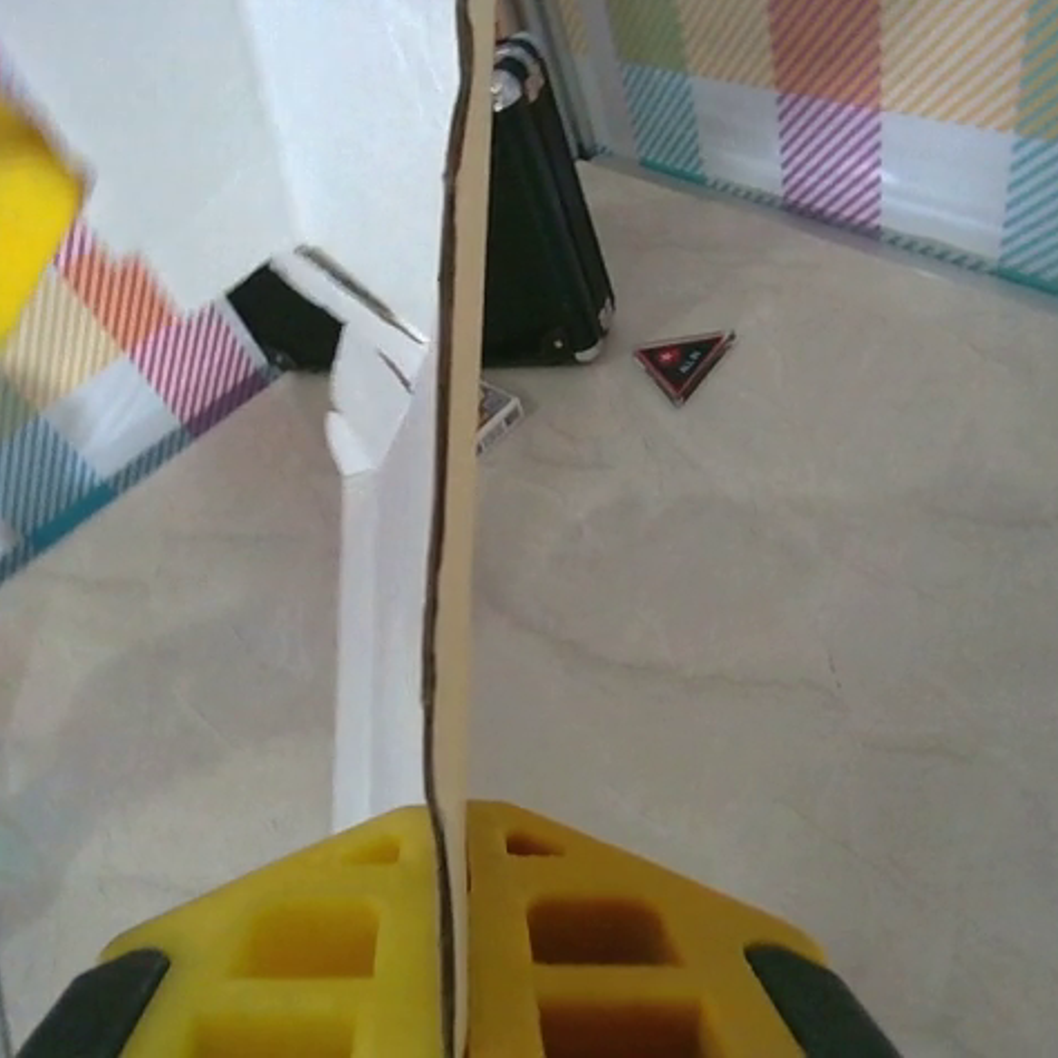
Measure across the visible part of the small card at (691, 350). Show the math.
Physical span ≈ 5.5 cm
Opposite edges: (656, 380), (717, 330)
Span in the image = √((717 − 656)² + (380 − 330)²) = 79 px
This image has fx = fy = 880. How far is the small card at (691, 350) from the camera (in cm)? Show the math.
Depth = focal length × physical span / span in the image = 880 × 5.5 / 79 = 61.3 cm
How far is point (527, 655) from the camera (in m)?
0.49
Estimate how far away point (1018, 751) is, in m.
0.37
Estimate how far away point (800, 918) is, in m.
0.36
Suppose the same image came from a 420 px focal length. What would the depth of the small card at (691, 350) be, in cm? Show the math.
Depth = focal length × physical span / span in the image = 420 × 5.5 / 79 = 29.2 cm
